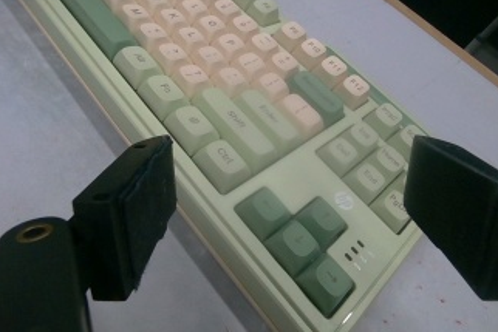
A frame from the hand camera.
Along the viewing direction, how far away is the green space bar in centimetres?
17.5
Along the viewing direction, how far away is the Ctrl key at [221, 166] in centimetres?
14.8
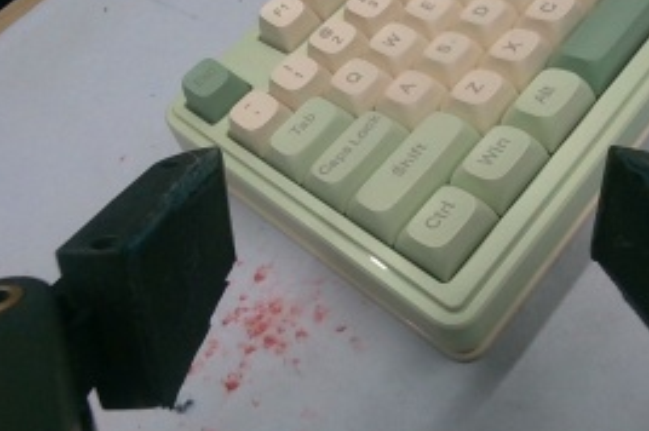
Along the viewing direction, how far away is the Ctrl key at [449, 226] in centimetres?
13.1
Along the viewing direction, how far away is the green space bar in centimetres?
15.2
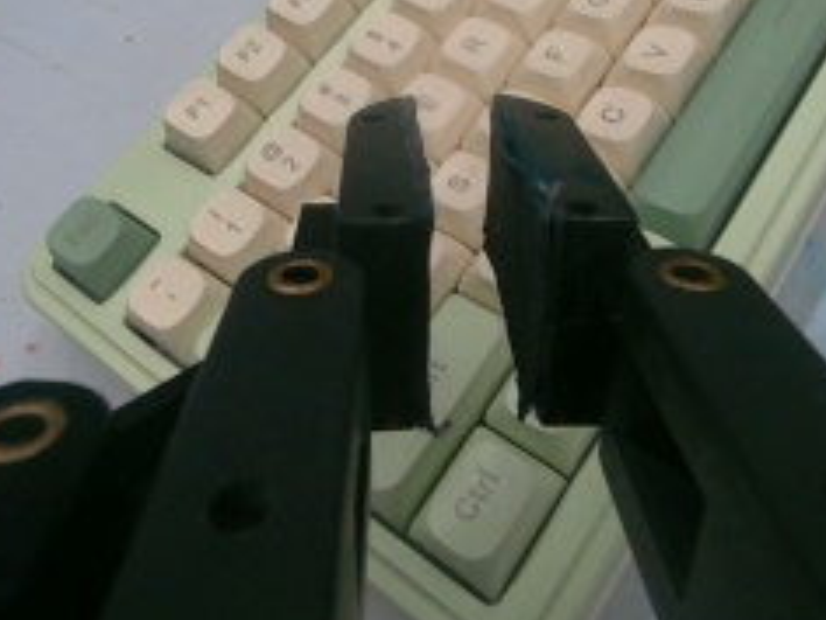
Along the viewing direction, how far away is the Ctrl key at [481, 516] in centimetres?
12.1
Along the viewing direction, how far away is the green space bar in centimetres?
14.7
